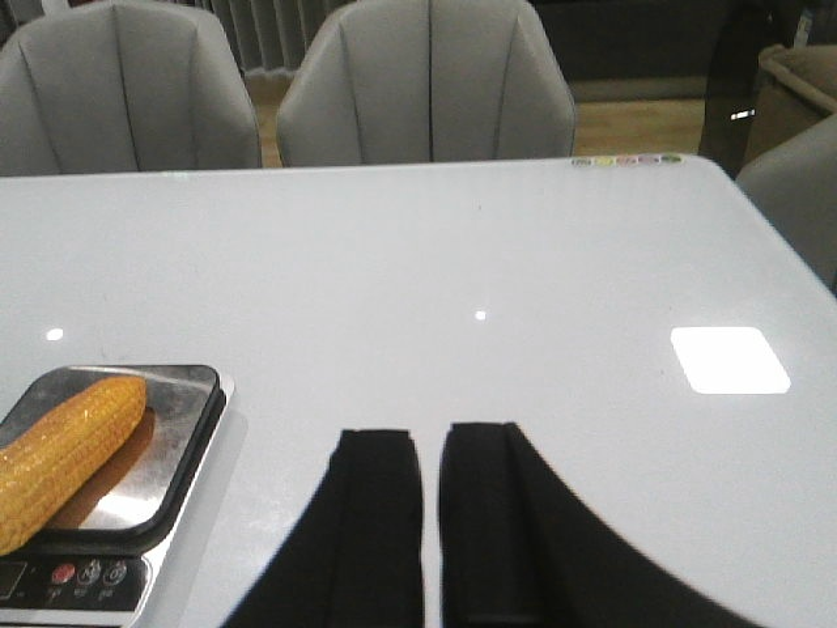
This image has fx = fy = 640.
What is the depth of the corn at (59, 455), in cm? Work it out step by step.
Physical span ≈ 4.4 cm
Edges: (31, 428), (86, 480)
Span in the image = √((86 - 31)² + (480 - 428)²) = 76 px
Distance from the camera = focal length × physical span / span in the image = 640 × 4.4 / 76 = 37.1 cm
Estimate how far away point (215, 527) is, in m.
0.401
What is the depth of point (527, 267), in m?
0.627
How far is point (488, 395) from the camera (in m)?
0.484
